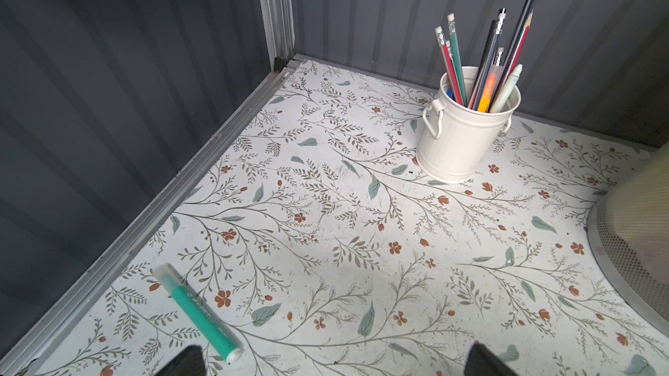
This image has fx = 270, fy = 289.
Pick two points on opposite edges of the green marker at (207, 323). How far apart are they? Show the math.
Physical size ≈ 13.5 cm
Edges: (159, 265), (237, 358)
Size in pixels = √((237 − 159)² + (358 − 265)²) = 121 px
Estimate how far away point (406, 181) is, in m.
0.392
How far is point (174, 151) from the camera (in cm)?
41.6
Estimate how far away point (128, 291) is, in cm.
29.5
